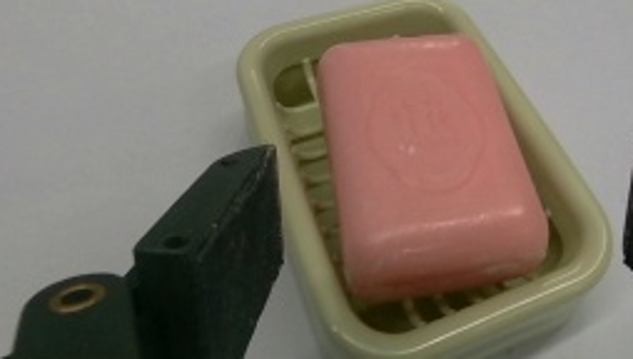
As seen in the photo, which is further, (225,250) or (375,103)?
(375,103)

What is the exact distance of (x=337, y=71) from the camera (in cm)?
15.7

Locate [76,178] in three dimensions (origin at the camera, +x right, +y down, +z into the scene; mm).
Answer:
(-82, -1, 201)

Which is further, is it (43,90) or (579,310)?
(43,90)

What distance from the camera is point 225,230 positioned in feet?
0.259

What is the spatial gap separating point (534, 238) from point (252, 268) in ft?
0.253

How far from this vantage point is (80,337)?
0.216 feet

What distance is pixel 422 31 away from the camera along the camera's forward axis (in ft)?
0.641

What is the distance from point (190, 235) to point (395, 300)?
7.8 cm

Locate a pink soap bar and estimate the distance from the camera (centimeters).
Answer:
(429, 155), 14.0 centimeters

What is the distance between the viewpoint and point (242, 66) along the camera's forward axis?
18.1 centimetres

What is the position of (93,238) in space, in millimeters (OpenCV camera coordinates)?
(-71, 19, 188)

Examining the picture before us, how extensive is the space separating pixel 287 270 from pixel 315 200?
0.025 meters

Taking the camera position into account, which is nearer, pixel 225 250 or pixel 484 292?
pixel 225 250

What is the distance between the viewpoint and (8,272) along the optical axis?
18.4cm

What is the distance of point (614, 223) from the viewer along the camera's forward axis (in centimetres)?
17.6

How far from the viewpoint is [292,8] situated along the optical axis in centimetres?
24.1

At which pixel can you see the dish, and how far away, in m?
(417,350), 0.130 m

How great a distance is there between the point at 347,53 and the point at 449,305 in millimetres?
77
